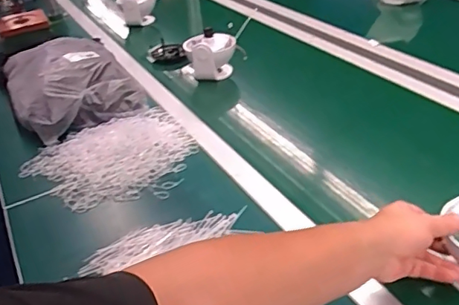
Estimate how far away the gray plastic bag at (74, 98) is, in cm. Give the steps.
Edges: (15, 118), (129, 73)
Physical size ~ 27.3 cm
Size in the image = sqrt((129 - 15)**2 + (118 - 73)**2) = 123 px
Focal length ~ 500 px
Depth = focal length * physical size / size in the image = 500 * 27.3 / 123 = 111.0 cm
